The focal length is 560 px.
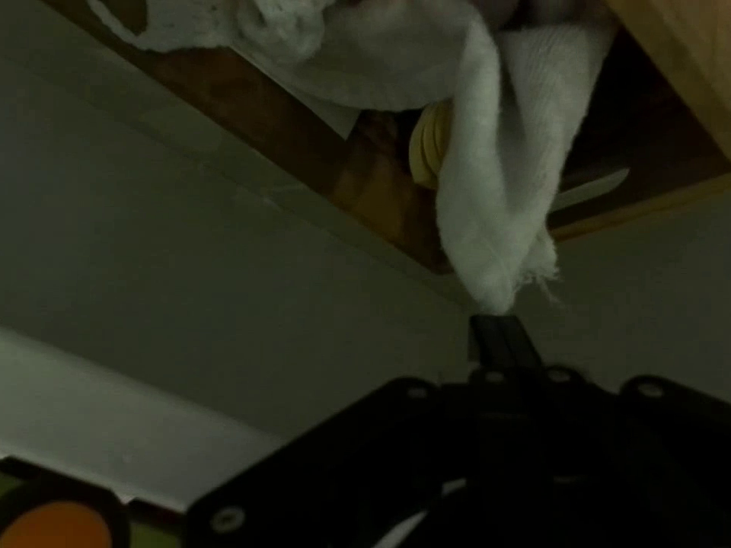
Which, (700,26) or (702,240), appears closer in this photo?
(700,26)

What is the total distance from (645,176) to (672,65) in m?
0.076

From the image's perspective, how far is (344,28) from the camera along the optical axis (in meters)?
0.238

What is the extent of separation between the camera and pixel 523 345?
0.472 feet

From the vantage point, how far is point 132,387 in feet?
0.377

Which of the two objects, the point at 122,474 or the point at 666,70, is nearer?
the point at 122,474

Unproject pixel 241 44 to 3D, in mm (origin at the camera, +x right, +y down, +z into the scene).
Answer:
(-59, -109, 270)

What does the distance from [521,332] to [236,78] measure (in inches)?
8.17

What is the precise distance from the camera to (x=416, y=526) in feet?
0.284

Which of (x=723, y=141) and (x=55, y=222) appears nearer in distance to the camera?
(x=723, y=141)

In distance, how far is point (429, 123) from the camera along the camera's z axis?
317mm

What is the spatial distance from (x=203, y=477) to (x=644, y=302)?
1.102ft

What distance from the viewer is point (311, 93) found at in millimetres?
295

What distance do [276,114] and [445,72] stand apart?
0.302 feet

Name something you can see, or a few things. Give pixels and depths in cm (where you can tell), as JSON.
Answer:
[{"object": "box", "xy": [723, 91], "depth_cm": 18.2}, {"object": "cloth", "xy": [485, 205]}]

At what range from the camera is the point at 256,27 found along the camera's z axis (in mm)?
199

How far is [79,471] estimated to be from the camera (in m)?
0.109

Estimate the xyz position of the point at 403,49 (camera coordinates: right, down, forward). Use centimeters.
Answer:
(1.7, -10.0, 24.9)
